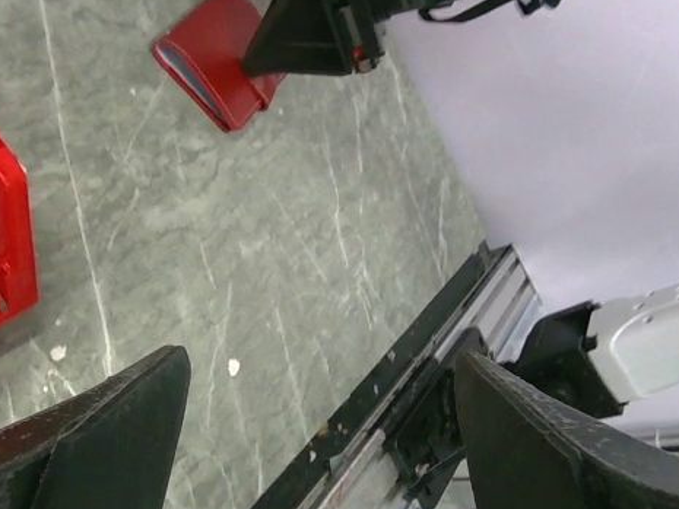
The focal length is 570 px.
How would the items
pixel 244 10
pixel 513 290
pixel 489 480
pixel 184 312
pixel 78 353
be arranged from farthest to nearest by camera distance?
pixel 513 290 → pixel 244 10 → pixel 184 312 → pixel 78 353 → pixel 489 480

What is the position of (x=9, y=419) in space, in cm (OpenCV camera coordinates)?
(-14.7, 7.3, 24.4)

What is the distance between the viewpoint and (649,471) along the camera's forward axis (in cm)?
7.3

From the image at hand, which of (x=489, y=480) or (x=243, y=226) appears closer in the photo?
(x=489, y=480)

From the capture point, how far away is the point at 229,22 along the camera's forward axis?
1.372 feet

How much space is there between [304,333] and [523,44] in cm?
43.4

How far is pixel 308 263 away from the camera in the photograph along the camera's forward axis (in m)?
0.431

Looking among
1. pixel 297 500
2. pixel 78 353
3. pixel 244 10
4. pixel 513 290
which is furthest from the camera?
pixel 513 290

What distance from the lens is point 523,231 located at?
28.30 inches

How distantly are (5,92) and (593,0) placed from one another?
0.549m

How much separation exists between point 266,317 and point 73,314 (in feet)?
0.428

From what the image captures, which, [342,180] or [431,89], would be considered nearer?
[342,180]

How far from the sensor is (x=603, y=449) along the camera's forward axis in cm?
8.2

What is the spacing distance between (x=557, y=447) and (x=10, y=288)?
0.215 metres

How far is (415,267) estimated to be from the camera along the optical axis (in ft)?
1.782

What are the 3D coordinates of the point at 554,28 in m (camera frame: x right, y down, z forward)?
(0.225, -0.237, 0.620)

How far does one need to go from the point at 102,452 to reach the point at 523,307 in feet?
2.177

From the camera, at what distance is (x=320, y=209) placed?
46.1 cm

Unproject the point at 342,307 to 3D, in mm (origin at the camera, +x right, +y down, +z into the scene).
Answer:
(2, 41, 443)

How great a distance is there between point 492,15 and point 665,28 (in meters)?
0.170

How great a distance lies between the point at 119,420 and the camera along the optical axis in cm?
10.0

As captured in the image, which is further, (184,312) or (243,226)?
(243,226)

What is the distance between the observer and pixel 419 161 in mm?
619
